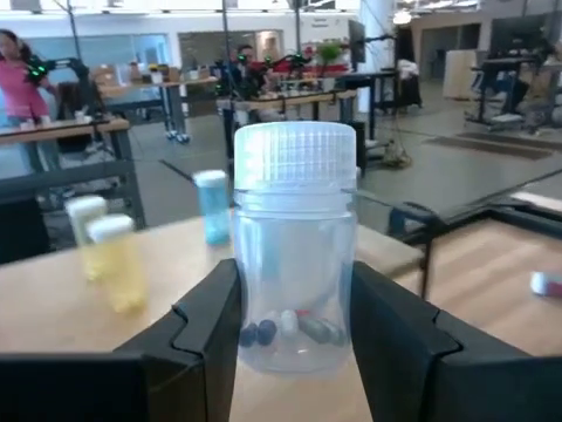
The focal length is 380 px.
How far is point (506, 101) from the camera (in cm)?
496.3
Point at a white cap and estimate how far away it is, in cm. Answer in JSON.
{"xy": [292, 154], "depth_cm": 9.2}
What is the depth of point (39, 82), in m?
3.023
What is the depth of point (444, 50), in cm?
541.7
